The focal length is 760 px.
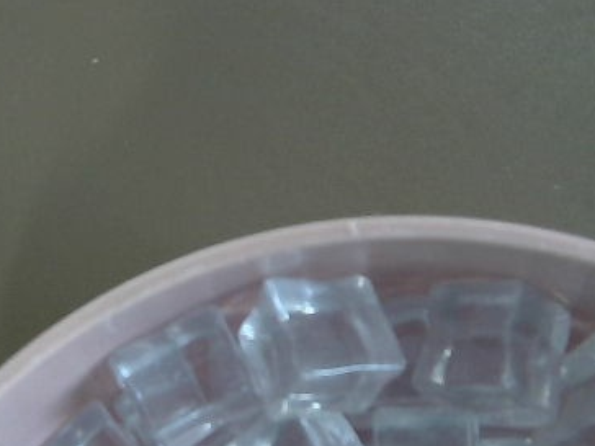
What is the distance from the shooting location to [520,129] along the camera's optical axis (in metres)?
0.22

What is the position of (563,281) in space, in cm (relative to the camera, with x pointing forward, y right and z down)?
(12.9, 4.4, 1.0)

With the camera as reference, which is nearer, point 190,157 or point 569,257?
point 569,257

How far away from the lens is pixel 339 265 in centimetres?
13.2

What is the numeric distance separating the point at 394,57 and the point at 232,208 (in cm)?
6.3

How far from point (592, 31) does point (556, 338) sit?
11.1 centimetres

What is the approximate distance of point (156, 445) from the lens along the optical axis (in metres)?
0.15

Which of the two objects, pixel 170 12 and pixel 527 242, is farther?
pixel 170 12

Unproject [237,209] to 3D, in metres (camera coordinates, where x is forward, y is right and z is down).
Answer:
(0.220, -0.017, -0.004)

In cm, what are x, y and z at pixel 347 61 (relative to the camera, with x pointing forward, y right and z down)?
(22.2, 1.4, -4.6)

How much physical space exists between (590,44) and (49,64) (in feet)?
0.51

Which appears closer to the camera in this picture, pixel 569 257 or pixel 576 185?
pixel 569 257

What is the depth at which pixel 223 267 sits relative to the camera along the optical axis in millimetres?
124

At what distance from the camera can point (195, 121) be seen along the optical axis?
22.2 cm

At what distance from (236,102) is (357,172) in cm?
4.1

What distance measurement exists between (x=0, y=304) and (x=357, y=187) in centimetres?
11.1

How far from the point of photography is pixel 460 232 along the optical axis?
0.373 ft

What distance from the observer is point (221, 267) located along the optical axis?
12.4cm

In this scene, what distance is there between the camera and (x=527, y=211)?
219 millimetres

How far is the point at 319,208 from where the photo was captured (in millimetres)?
220

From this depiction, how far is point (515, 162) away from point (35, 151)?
0.14 metres
